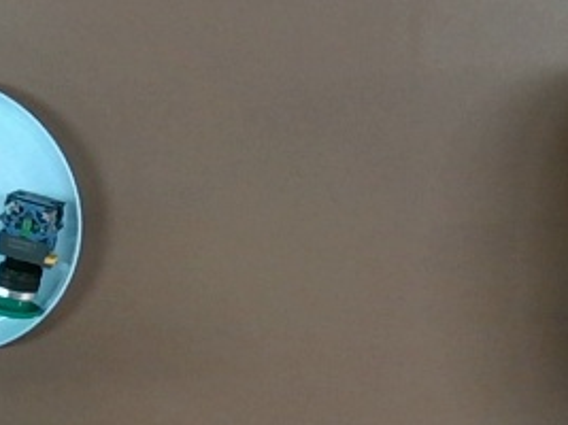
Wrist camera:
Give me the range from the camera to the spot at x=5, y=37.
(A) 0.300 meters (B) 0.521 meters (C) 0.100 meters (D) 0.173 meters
B
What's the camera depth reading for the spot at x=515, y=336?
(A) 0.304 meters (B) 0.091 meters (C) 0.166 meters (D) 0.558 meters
D
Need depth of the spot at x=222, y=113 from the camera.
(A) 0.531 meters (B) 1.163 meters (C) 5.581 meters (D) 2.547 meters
A
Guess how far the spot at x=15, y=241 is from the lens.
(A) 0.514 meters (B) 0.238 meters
A
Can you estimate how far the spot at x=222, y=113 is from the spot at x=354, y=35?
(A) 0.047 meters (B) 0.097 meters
B
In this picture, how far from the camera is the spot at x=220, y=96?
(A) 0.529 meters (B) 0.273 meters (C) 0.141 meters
A
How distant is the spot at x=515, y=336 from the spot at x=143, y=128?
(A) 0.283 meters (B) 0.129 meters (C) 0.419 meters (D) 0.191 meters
A
